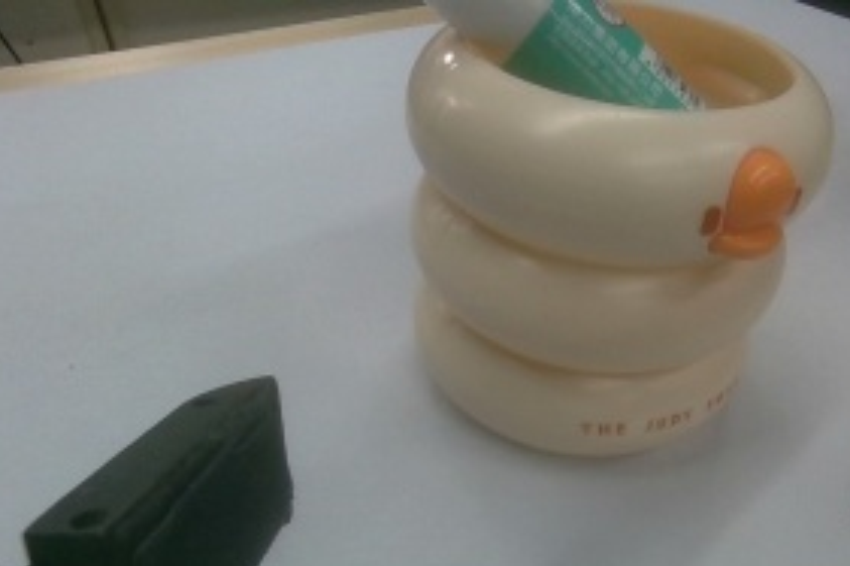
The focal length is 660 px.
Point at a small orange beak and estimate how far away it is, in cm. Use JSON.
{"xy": [763, 201], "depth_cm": 12.6}
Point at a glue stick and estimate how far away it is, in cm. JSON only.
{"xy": [561, 43], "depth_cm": 13.8}
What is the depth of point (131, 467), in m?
0.068
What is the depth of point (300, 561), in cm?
16.1
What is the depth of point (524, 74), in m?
0.143
